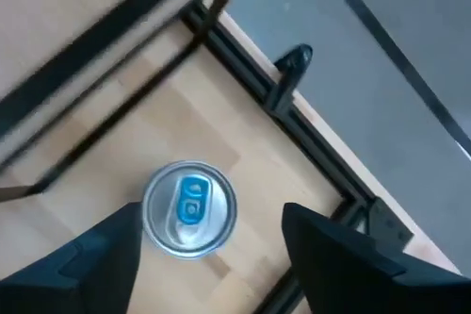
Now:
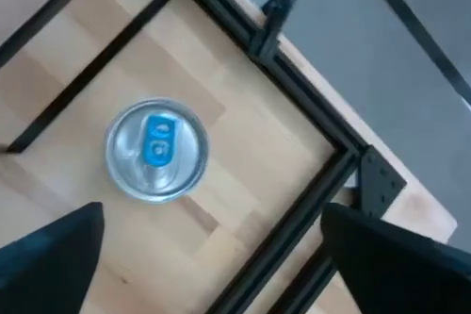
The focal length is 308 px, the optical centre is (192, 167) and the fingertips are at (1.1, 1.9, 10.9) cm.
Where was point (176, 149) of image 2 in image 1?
[207, 208]
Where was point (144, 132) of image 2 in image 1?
[178, 192]
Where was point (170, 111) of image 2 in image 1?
[202, 172]
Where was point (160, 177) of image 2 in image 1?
[191, 235]
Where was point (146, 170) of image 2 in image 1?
[178, 227]
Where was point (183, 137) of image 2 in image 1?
[213, 196]
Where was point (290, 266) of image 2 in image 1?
out of view
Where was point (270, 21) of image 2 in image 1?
[286, 78]
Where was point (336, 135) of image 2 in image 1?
[345, 186]
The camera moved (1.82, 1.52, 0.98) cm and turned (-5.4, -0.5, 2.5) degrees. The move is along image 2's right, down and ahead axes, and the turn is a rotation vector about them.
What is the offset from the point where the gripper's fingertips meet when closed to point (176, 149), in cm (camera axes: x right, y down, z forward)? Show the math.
Match in image 1: (207, 208)
Lens distortion: small
Corrected for the turn = (207, 208) rotated by (5.4, 0.5, -2.5) degrees = (211, 178)
Parallax in x = 211 − 176 = 35 px
Pixels from centre = 211 − 192 = 19 px
Depth = (focal length × move right − pixels from centre × move ahead) / parallax = (308 × 1.82 − 19 × 0.98) / 35 = (560.56 − 18.62) / 35 = 541.94 / 35 = 15.5 cm
Right of the camera = (x − centre x) × depth / focal length = (176 − 192) × 15.5 / 308 = -0.8 cm
Down from the camera = (y − centre y) × depth / focal length = (149 − 167) × 15.5 / 308 = -0.9 cm
From the fingertips = (right, down, depth) − fingertips = (-0.8, -0.9, 15.5) − (1.1, 1.9, 10.9) = (-1.9, -2.8, 4.6) cm
Between the fingers? no
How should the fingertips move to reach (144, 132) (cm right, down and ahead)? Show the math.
Match in image 1: (178, 192)
Lens distortion: small
Corrected for the turn = (178, 192) rotated by (5.4, 0.5, -2.5) degrees = (181, 163)
Parallax in x = 181 − 144 = 37 px
Pixels from centre = 181 − 192 = -11 px
Depth = (focal length × move right − pixels from centre × move ahead) / parallax = (308 × 1.82 − (-11) × 0.98) / 37 = (560.56 − (-10.78)) / 37 = 571.34 / 37 = 15.4 cm
Right of the camera = (x − centre x) × depth / focal length = (144 − 192) × 15.4 / 308 = -2.4 cm
Down from the camera = (y − centre y) × depth / focal length = (132 − 167) × 15.4 / 308 = -1.8 cm
From the fingertips = (right, down, depth) − fingertips = (-2.4, -1.8, 15.4) − (1.1, 1.9, 10.9) = (-3.5, -3.7, 4.5) cm
Between the fingers? no
